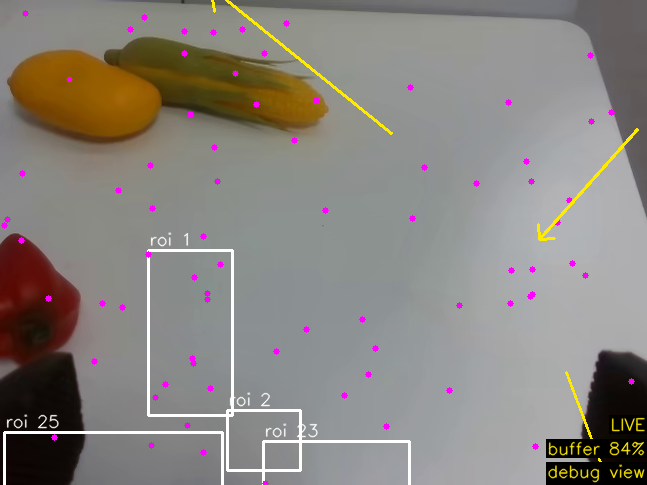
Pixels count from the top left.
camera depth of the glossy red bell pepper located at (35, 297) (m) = 0.35
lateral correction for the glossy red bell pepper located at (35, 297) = left
